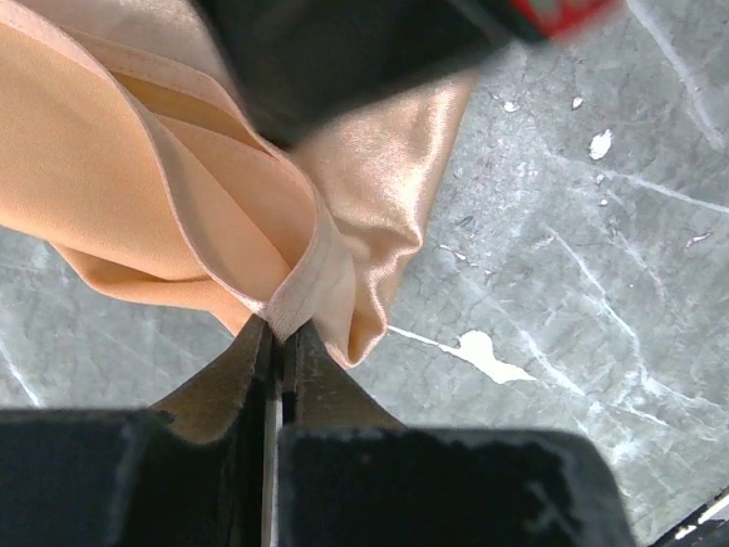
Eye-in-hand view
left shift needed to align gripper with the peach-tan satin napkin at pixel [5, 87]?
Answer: Yes
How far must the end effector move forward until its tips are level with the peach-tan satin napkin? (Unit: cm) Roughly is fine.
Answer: 5 cm
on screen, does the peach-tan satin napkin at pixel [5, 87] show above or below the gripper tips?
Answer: Above
